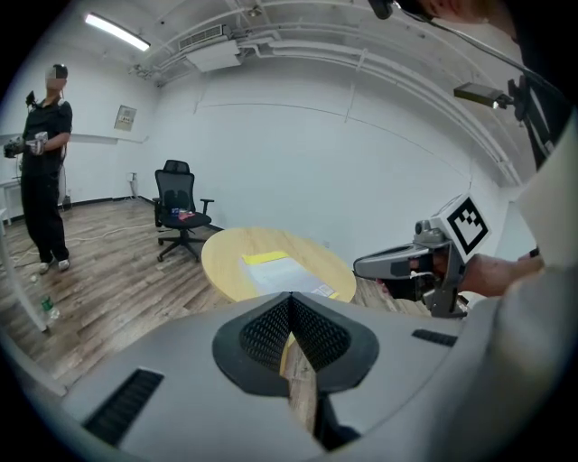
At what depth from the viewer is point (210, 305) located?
889 millimetres

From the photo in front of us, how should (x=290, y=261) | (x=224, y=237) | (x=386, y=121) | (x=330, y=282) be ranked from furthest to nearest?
(x=386, y=121) > (x=224, y=237) > (x=290, y=261) > (x=330, y=282)

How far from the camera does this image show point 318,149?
162.2cm

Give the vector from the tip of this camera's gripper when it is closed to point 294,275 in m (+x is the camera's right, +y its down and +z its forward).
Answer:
(0.010, 0.085, 0.275)

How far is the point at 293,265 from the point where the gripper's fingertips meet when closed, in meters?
0.332

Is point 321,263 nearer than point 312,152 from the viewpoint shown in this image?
Yes

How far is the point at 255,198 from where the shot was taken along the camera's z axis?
1926mm

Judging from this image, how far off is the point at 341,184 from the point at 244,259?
1665mm

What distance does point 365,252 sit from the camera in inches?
71.48

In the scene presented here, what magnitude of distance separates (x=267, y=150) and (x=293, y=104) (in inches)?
30.69

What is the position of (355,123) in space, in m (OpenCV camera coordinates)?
(0.890, -1.413, 1.449)

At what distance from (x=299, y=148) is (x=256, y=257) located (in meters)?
1.714

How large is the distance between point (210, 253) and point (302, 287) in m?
0.300

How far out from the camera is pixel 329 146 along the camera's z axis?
1.589 m

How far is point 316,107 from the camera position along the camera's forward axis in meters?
1.489

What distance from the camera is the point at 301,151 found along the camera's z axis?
1.665 m

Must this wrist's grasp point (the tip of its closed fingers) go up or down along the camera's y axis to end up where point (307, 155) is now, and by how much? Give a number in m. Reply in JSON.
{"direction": "up", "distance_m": 1.017}

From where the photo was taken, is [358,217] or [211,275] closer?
[211,275]

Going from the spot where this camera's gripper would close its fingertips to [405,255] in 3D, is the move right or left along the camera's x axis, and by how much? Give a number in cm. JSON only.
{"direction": "right", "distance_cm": 14.2}

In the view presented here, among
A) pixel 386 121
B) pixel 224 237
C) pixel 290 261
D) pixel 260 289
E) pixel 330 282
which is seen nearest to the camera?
pixel 260 289

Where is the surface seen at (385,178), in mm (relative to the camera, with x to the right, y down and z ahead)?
(1287, -673, 1541)

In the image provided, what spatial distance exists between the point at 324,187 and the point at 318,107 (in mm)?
1140

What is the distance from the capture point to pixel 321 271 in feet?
1.553

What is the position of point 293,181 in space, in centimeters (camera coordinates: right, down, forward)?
(5.7, -62.8, 177.6)

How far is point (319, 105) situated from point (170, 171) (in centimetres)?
214.8

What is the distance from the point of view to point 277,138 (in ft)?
5.497

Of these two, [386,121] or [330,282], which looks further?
[386,121]
